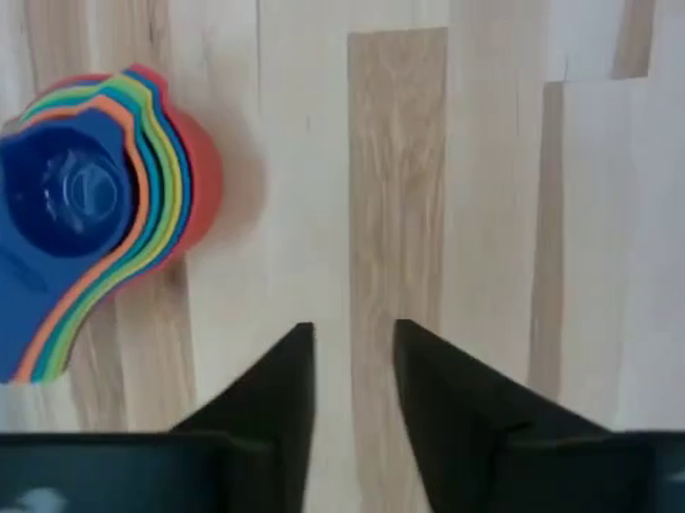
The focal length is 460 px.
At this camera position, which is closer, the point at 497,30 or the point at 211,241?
the point at 497,30

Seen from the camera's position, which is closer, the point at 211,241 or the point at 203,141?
the point at 203,141

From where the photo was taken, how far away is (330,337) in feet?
0.80

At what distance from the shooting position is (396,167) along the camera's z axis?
0.741 ft

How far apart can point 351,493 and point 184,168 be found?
0.20 m

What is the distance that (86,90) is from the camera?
165 mm

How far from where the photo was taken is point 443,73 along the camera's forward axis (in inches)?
8.55

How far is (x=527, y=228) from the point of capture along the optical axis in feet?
0.74

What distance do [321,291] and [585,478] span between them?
0.649 ft

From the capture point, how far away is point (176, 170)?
0.576ft

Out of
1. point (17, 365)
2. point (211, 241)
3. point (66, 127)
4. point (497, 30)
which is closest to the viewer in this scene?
point (66, 127)

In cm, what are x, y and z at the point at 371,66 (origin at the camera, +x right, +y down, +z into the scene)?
(1.3, -8.9, 21.8)

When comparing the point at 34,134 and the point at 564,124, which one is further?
the point at 564,124

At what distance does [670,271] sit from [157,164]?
23.4 cm

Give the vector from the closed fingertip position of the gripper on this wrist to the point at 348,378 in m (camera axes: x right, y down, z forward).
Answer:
(0.001, 0.045, 0.137)

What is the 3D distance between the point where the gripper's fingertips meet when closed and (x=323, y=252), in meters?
0.13

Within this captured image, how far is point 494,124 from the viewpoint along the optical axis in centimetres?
22.0

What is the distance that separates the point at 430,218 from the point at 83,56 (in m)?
0.19

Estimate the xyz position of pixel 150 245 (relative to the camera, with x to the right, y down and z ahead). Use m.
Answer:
(-0.076, -0.004, 0.177)

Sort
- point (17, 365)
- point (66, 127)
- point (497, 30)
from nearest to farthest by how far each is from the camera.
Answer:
point (66, 127), point (17, 365), point (497, 30)

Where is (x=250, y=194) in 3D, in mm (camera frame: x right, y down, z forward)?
(-47, -31, 232)

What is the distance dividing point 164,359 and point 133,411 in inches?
1.55

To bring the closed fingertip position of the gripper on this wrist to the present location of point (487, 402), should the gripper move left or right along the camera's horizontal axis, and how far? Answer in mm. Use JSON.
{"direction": "right", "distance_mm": 18}

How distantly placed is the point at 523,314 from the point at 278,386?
19.1cm

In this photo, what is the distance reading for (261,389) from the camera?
0.07 metres

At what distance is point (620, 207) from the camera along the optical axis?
0.22m

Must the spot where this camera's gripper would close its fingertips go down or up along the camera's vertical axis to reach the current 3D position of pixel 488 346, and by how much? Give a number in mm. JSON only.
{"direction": "down", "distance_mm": 26}
